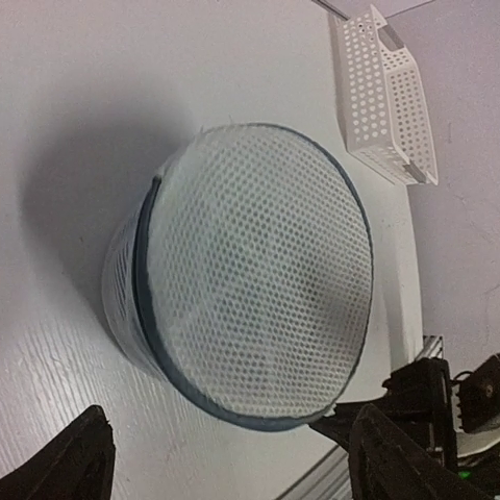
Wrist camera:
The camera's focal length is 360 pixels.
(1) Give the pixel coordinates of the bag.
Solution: <255, 281>
